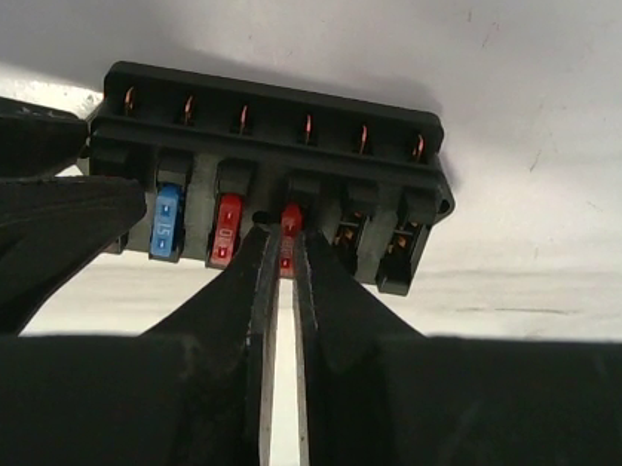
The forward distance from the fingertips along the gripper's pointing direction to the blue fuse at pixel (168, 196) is 7 mm.
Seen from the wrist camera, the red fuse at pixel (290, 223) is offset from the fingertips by 4 mm to the right.
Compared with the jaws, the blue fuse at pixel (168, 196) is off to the left.
